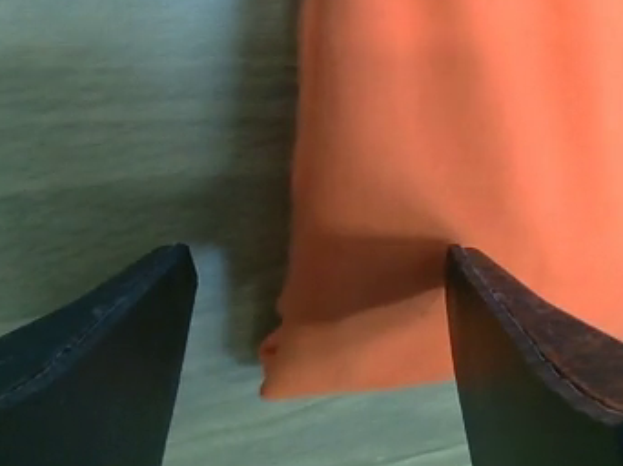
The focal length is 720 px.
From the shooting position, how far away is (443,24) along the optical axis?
0.441ft

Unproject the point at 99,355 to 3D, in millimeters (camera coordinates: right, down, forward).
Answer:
(-28, 16, 97)

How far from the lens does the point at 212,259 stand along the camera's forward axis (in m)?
0.161

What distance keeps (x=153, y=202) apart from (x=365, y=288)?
0.049 meters

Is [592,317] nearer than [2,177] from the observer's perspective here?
No

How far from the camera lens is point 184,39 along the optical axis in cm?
13.8

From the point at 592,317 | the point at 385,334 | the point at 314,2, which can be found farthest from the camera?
the point at 592,317

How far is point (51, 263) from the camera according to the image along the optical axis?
0.146 meters

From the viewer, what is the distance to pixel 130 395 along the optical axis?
0.110 metres

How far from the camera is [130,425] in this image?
0.110 meters

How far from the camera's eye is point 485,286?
116 mm

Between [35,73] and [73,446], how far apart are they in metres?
0.071

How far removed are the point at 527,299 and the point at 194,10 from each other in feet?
0.269

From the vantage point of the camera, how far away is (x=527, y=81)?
0.147 meters

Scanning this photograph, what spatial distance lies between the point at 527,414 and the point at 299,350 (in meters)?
0.082

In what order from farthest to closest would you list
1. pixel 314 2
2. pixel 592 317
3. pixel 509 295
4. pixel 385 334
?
pixel 592 317
pixel 385 334
pixel 314 2
pixel 509 295

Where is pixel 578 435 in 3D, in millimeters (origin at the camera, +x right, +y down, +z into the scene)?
(25, 19, 66)

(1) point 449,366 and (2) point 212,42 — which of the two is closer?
(2) point 212,42

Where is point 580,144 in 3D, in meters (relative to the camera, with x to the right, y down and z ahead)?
(0.062, -0.020, 0.161)

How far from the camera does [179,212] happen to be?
153 millimetres

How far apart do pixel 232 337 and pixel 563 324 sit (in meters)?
0.092

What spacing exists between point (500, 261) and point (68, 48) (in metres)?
0.102

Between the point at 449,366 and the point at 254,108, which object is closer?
the point at 254,108
